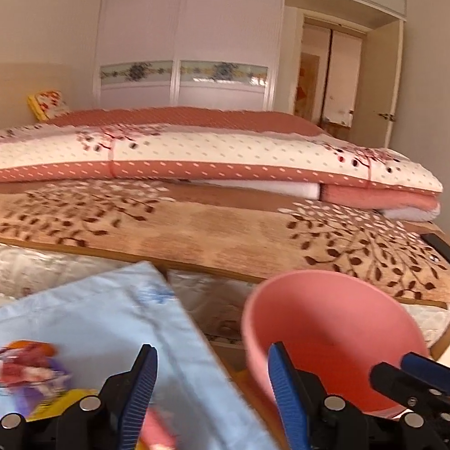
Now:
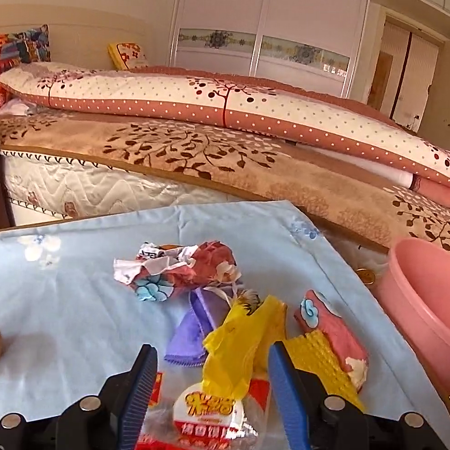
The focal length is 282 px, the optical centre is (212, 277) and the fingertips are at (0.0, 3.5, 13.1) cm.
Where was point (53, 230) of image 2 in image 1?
out of view
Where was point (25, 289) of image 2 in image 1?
out of view
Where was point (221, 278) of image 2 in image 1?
[32, 379]
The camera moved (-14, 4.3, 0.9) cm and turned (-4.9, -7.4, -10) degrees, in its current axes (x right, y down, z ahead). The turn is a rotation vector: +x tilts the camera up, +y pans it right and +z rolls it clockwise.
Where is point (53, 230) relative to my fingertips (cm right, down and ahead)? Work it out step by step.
Same point in image 1: out of view, so can't triangulate
Estimated depth ≈ 25.9 cm
Right of the camera ≈ -16.7 cm
Down from the camera ≈ -4.9 cm
From the fingertips = (right, down, depth) − fingertips = (-16.7, -4.9, 25.9) − (0.0, 3.5, 13.1) = (-16.7, -8.4, 12.8) cm
Between the fingers? no
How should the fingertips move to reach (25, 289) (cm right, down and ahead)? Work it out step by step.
Same point in image 1: out of view, so can't triangulate
Estimated depth ≈ 21.2 cm
Right of the camera ≈ -16.8 cm
Down from the camera ≈ 1.0 cm
From the fingertips = (right, down, depth) − fingertips = (-16.8, 1.0, 21.2) − (0.0, 3.5, 13.1) = (-16.8, -2.5, 8.1) cm
Between the fingers? no
